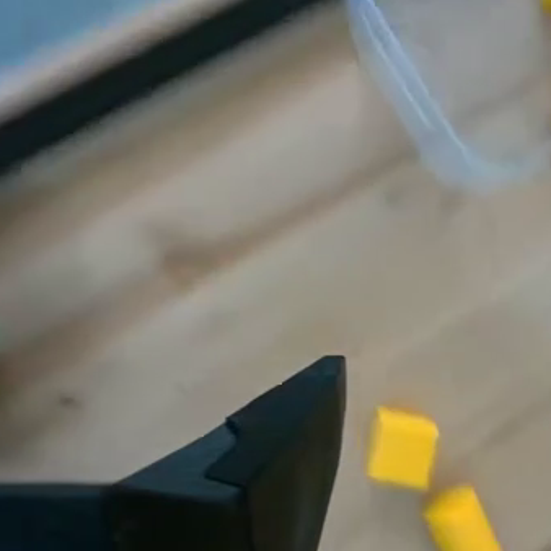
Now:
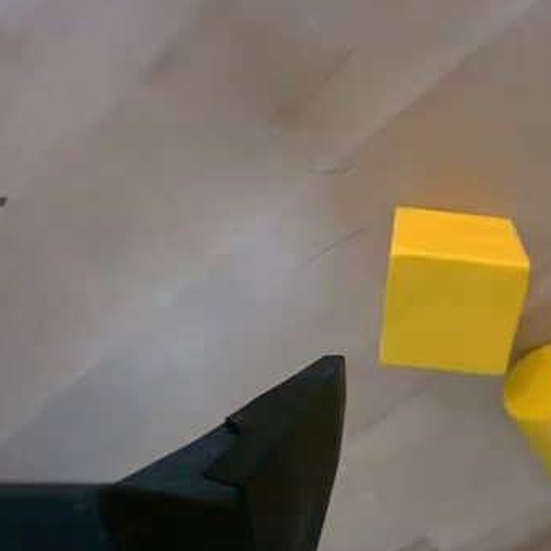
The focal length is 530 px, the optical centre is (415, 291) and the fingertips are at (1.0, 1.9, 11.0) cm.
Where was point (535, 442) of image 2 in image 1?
[438, 539]
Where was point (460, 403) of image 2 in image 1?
[396, 511]
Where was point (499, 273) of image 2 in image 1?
[424, 437]
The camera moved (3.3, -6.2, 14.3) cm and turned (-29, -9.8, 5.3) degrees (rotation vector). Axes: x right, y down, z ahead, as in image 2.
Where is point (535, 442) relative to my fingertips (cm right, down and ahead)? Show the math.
Same point in image 1: (438, 539)
Lens distortion: small
Corrected for the turn = (438, 539) rotated by (29, 9.8, -5.3) degrees = (535, 250)
Disparity in y = 250 - 442 = -192 px
Pixels from centre = 250 - 291 = -41 px
Depth = (focal length * move down - pixels from centre * move ahead) / disparity = (530 * (-6.2) - (-41) * 14.3) / (-192) = (-3286 - (-586.3)) / (-192) = -2699.7 / (-192) = 14.1 cm
Right of the camera = (x - centre x) * depth / focal length = (535 - 415) * 14.1 / 530 = 3.2 cm
Down from the camera = (y - centre y) * depth / focal length = (442 - 291) * 14.1 / 530 = 4.0 cm
From the fingertips = (right, down, depth) - fingertips = (3.2, 4.0, 14.1) - (1.0, 1.9, 11.0) = (2.2, 2.1, 3.1) cm
Between the fingers? no
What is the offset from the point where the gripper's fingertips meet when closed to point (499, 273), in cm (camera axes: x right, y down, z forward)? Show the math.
Same point in image 1: (424, 437)
Lens distortion: small
Corrected for the turn = (424, 437) rotated by (29, 9.8, -5.3) degrees = (518, 157)
Disparity in y = 157 - 273 = -116 px
Pixels from centre = 157 - 291 = -134 px
Depth = (focal length * move down - pixels from centre * move ahead) / disparity = (530 * (-6.2) - (-134) * 14.3) / (-116) = (-3286 - (-1916.2)) / (-116) = -1369.8 / (-116) = 11.8 cm
Right of the camera = (x - centre x) * depth / focal length = (499 - 415) * 11.8 / 530 = 1.9 cm
Down from the camera = (y - centre y) * depth / focal length = (273 - 291) * 11.8 / 530 = -0.4 cm
From the fingertips = (right, down, depth) - fingertips = (1.9, -0.4, 11.8) - (1.0, 1.9, 11.0) = (0.9, -2.3, 0.8) cm
Between the fingers? no
